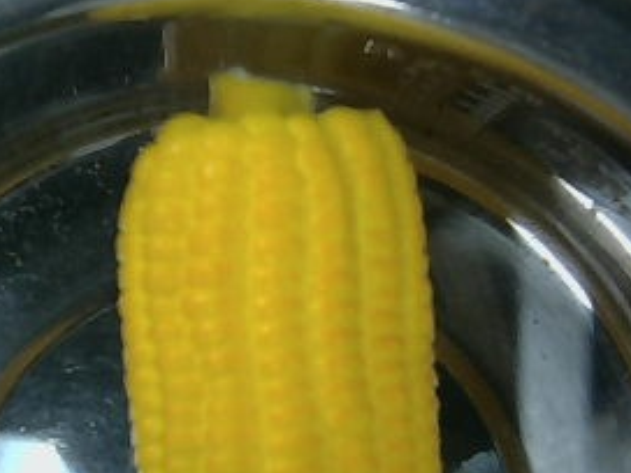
The camera sees the spot at 386,233 at a depth of 7.6 inches.
The camera sees the spot at 430,66 at a depth of 7.1 inches.
The camera sees the spot at 142,404 at a depth of 7.5 inches.
The camera sees the spot at 430,209 at a depth of 9.2 inches.
The camera sees the spot at 414,40 at a depth of 6.8 inches.
The camera sees the spot at 314,98 at a depth of 8.0 inches.
The distance between the camera and the spot at 367,423 comes out to 7.4 inches.
